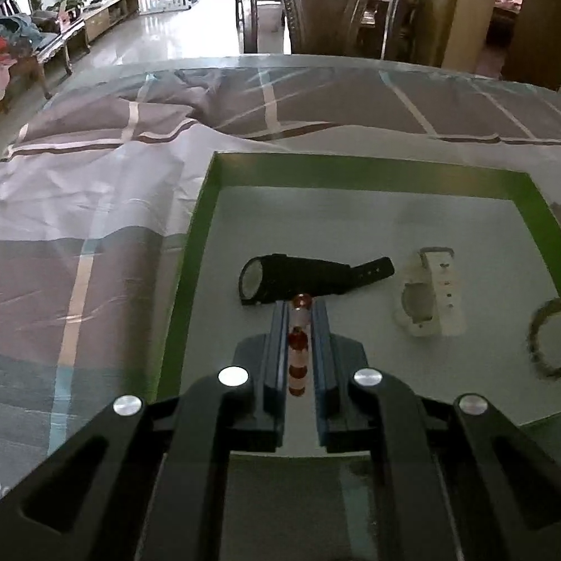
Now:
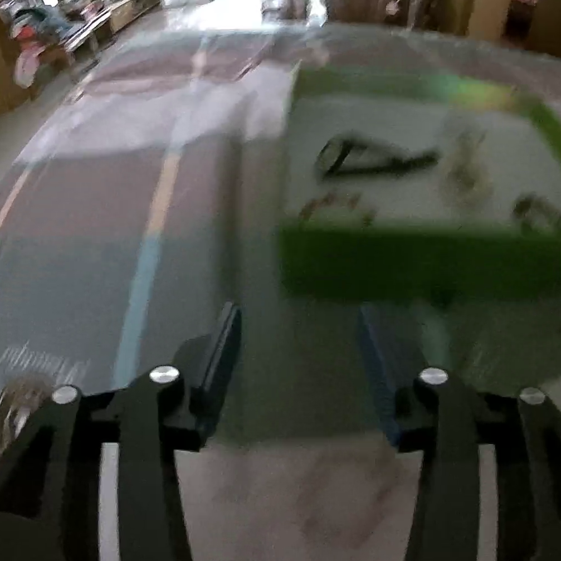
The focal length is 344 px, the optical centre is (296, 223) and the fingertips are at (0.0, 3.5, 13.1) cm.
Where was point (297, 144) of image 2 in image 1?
[217, 254]
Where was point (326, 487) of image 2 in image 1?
out of view
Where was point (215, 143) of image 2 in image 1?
[132, 241]
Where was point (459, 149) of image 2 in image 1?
[417, 263]
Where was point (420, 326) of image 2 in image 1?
[345, 493]
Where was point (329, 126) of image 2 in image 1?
[258, 228]
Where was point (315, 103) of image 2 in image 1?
[243, 193]
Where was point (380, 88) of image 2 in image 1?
[323, 174]
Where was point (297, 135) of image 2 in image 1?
[218, 239]
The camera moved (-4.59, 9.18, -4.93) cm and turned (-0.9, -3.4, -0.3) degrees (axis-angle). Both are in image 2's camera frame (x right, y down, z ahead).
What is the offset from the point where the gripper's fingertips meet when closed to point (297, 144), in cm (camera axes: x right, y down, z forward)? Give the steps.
In image 1: (217, 254)
Lens distortion: small
With the camera's turn undone = (217, 254) rotated by (0.9, 3.4, 0.3) degrees = (238, 248)
Shift in y = 248 - 144 = 104 px
Pixels from centre = 248 - 223 = 25 px
Depth = (focal length * move down - pixels from centre * move ahead) / shift = (344 * 9.18 - 25 * (-4.93)) / 104 = (3157.92 - (-123.25)) / 104 = 3281.17 / 104 = 31.5 cm
Right of the camera: about 0.1 cm
Down from the camera: about -7.4 cm
From the fingertips = (right, down, depth) - fingertips = (0.1, -7.4, 31.5) - (0.0, 3.5, 13.1) = (0.1, -10.9, 18.4) cm
Would closing now pinch that exact spot? no
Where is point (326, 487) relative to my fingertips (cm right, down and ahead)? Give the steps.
In image 1: out of view, so can't triangulate
Depth by eye: about 14.6 cm
Right of the camera: about 1.6 cm
Down from the camera: about 14.4 cm
From the fingertips = (right, down, depth) - fingertips = (1.6, 14.4, 14.6) - (0.0, 3.5, 13.1) = (1.6, 10.9, 1.5) cm
Would closing now pinch that exact spot? no
